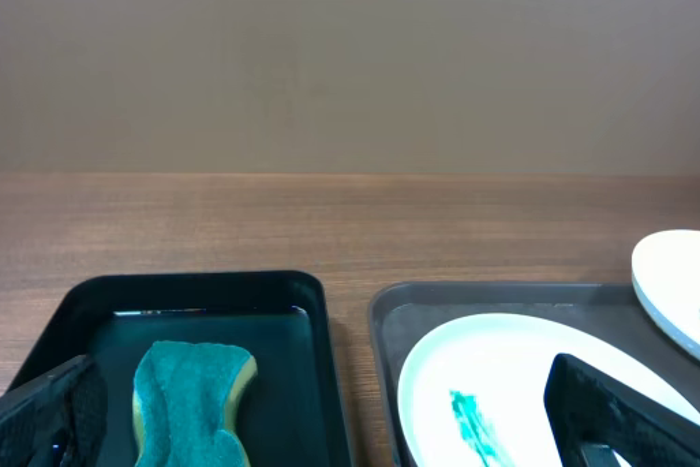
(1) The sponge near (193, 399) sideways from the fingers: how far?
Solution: 3.0in to the left.
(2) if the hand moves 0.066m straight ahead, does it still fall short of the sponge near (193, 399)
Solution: Yes
